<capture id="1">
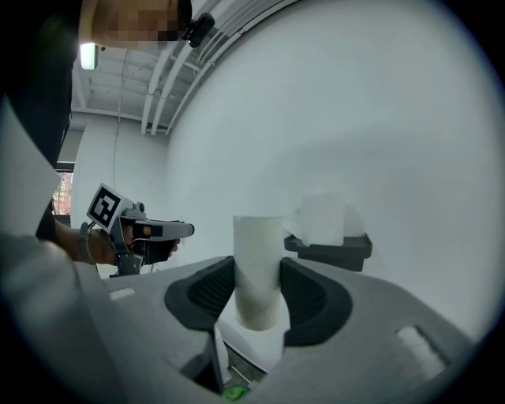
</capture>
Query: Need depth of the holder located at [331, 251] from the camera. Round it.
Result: Approx. 17cm.
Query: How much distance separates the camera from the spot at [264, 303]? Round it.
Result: Approx. 10cm.
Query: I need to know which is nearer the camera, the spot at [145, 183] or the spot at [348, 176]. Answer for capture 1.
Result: The spot at [348, 176].
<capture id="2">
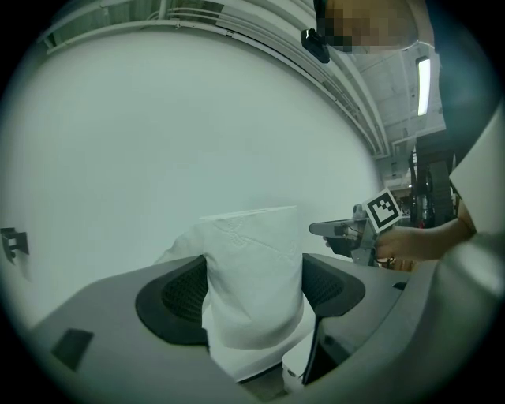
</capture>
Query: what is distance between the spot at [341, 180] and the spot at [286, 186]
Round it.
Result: Approx. 74cm.
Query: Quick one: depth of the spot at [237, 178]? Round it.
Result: Approx. 46cm.
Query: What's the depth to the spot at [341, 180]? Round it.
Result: Approx. 94cm.
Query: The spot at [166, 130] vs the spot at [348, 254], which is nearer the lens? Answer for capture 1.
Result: The spot at [348, 254].
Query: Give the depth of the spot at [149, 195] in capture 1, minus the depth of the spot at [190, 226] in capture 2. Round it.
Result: 125cm.
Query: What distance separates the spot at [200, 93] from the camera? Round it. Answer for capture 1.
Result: Approx. 100cm.
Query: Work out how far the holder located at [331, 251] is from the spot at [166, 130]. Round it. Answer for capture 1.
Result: Approx. 269cm.
